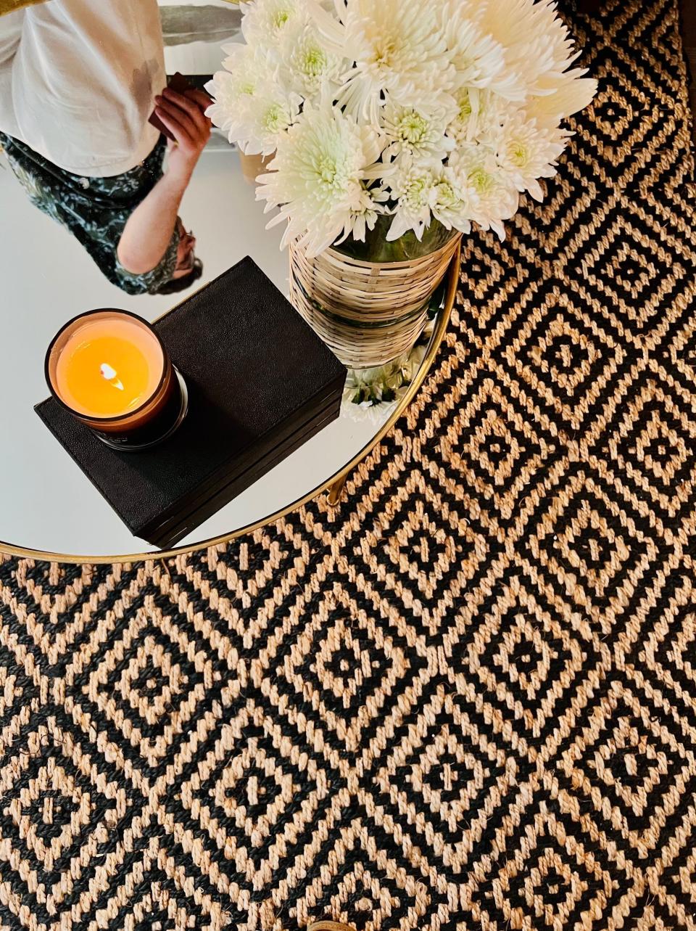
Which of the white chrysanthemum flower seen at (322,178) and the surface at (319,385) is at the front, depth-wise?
The white chrysanthemum flower seen at (322,178)
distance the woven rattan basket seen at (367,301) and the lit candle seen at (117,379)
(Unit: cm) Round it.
Around 21 centimetres
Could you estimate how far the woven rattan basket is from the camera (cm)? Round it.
Around 78 centimetres
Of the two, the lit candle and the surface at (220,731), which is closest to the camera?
The lit candle
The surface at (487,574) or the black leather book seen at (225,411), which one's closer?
The black leather book seen at (225,411)
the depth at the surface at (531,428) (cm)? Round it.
Around 118 centimetres
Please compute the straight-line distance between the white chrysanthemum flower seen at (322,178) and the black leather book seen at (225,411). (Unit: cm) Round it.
Around 26 centimetres
